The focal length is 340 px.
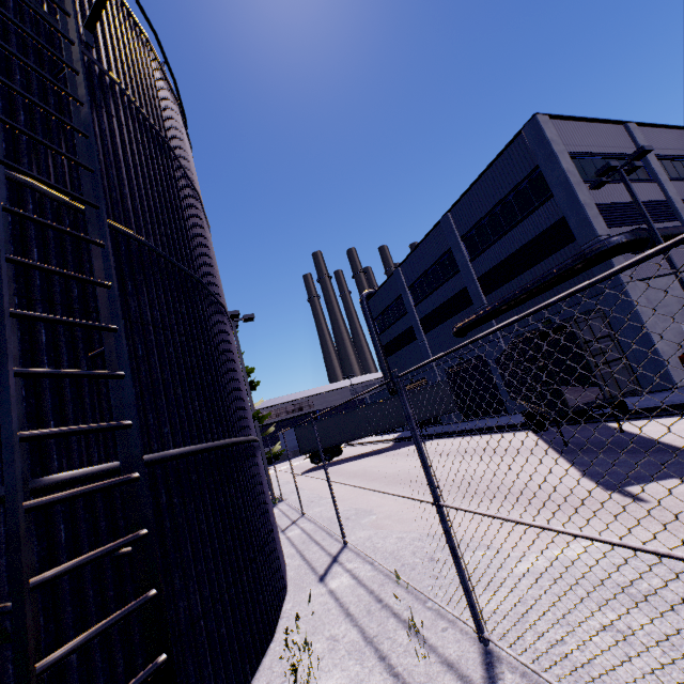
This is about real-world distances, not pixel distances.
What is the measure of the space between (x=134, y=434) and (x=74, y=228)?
2.57 metres

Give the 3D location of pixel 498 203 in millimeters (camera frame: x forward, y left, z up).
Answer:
(21391, -9793, 8657)

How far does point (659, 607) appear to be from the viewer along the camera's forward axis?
140 inches

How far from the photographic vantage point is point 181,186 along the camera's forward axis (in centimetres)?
720

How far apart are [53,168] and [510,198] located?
2248 centimetres

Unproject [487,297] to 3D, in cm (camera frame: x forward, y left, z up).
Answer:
(2356, -1005, 306)

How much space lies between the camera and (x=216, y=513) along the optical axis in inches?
185

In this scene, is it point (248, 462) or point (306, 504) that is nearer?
point (248, 462)

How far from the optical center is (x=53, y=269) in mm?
3213

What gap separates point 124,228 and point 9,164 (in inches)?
62.9

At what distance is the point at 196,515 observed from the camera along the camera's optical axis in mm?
4262

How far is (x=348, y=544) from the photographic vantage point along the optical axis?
815 centimetres

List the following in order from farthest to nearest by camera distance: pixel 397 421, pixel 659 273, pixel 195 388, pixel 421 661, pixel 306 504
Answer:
1. pixel 397 421
2. pixel 659 273
3. pixel 306 504
4. pixel 195 388
5. pixel 421 661

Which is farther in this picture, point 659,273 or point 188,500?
point 659,273

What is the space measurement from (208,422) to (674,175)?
101 ft

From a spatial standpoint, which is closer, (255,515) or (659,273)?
(255,515)

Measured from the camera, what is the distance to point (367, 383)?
61.9m

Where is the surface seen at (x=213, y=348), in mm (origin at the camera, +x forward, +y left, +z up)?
(6203, 2336, -126)

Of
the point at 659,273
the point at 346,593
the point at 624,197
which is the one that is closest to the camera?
the point at 346,593

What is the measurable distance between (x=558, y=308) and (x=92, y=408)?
2160 centimetres

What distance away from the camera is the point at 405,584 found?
5.53m

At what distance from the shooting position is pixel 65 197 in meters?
4.04

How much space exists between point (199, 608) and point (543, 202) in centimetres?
2230
